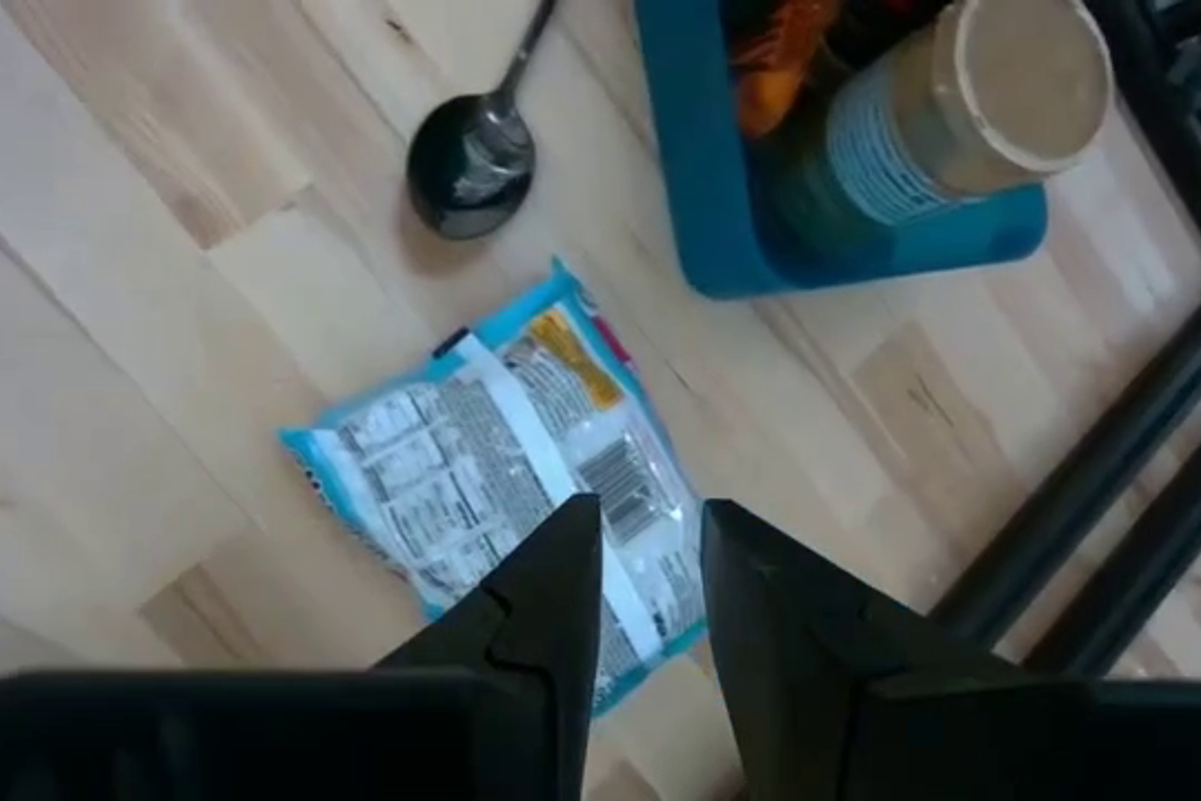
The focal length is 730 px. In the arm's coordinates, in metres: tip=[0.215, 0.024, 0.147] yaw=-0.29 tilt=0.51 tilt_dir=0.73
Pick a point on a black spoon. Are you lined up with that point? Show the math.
Black spoon: at (470, 154)
Going straight down, the gripper lands at: (510, 491)
Offset right in the image ~ -0.012 m
Offset up in the image ~ 0.111 m
Image right, in the arm's axes = (cos(yaw), sin(yaw)) = (cos(-0.29), sin(-0.29)) = (0.958, -0.286)
Image up, in the arm's axes = (-sin(yaw), cos(yaw)) = (0.286, 0.958)
Move = offset right * image right + offset up * image up = -0.012 * (0.958, -0.286) + 0.111 * (0.286, 0.958) = (0.020, 0.110) m
Target = tip + move = (0.215, 0.024) + (0.020, 0.110) = (0.235, 0.134) m
Distance to move = sqrt(0.020**2 + 0.110**2) = 0.112 m
Lined up (within 0.02 m)? 0.112 >= 0.02, so no
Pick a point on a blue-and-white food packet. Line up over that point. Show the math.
Blue-and-white food packet: at (494, 472)
Going straight down, the gripper lands at: (510, 491)
Offset right in the image ~ -0.005 m
Offset up in the image ~ 0.005 m
Image right, in the arm's axes = (cos(yaw), sin(yaw)) = (cos(-0.29), sin(-0.29)) = (0.958, -0.286)
Image up, in the arm's axes = (-sin(yaw), cos(yaw)) = (0.286, 0.958)
Move = offset right * image right + offset up * image up = -0.005 * (0.958, -0.286) + 0.005 * (0.286, 0.958) = (-0.003, 0.006) m
Target = tip + move = (0.215, 0.024) + (-0.003, 0.006) = (0.212, 0.030) m
Distance to move = sqrt((-0.003)**2 + 0.006**2) = 0.007 m
Lined up to begin with (within 0.02 m)? 0.007 < 0.02, so yes
